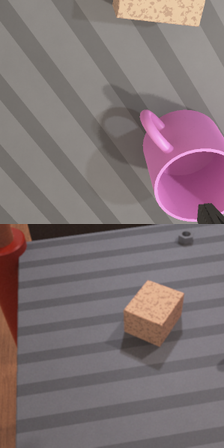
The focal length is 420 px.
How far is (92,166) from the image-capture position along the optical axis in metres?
0.487

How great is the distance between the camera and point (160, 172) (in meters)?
0.402

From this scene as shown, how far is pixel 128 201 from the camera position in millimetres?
513

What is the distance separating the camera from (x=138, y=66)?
435 mm

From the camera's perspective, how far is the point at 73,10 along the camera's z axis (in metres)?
0.403

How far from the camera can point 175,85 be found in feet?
1.469

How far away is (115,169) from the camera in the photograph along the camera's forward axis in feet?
1.611

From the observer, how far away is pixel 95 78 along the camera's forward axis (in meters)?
0.437

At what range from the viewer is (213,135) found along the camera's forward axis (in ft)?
1.382
